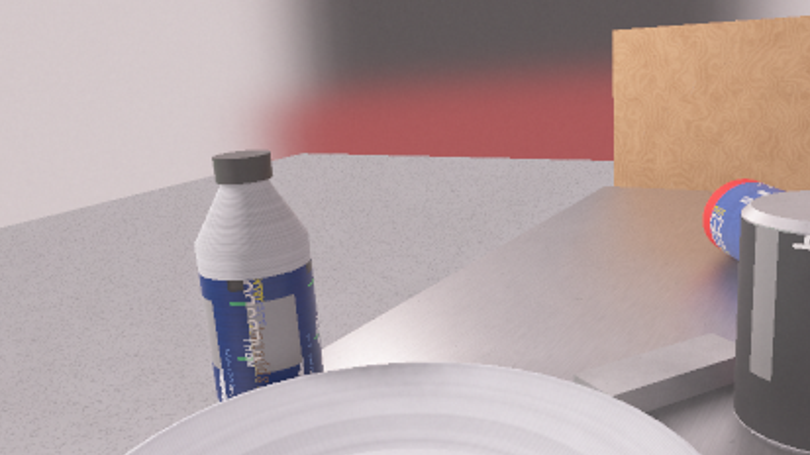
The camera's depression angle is 14°.
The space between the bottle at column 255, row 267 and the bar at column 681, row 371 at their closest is 13.8 cm.
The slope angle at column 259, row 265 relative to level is 90°.
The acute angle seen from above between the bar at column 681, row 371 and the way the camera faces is 66°.
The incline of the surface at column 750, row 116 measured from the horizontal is 90°.
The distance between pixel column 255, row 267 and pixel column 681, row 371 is 23.0 cm.
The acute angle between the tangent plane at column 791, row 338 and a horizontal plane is 90°.
